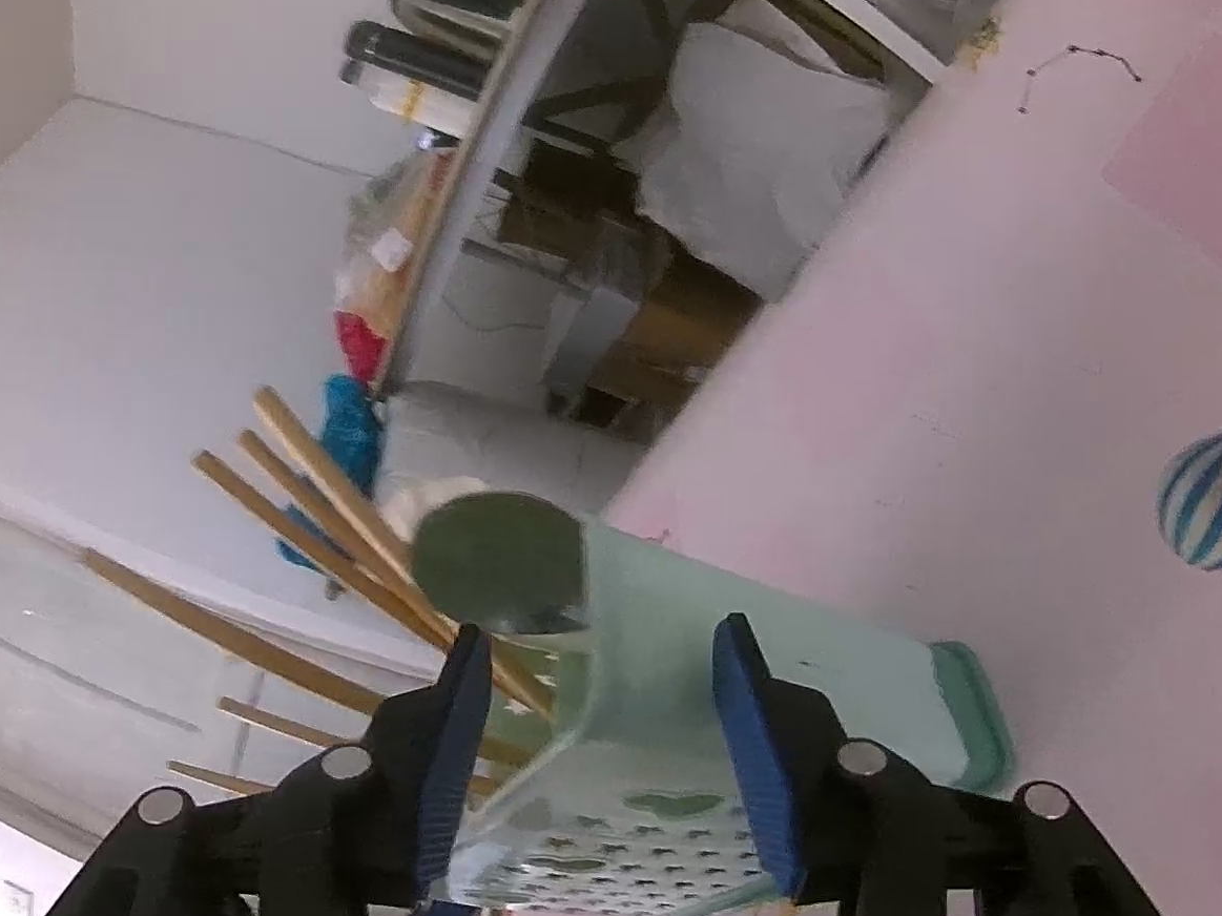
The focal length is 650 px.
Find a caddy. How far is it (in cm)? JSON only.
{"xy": [656, 713], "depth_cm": 11.9}
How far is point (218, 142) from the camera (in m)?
2.040
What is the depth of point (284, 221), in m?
2.023
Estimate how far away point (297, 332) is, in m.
1.860
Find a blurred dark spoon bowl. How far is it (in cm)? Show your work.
Position in the image: (498, 566)
Edge pixels: (410, 558), (585, 558)
Size in the image = 585 - 410 = 175 px
Physical size ≈ 3.7 cm
Distance from the camera = focal length * physical size / size in the image = 650 * 3.7 / 175 = 13.7 cm
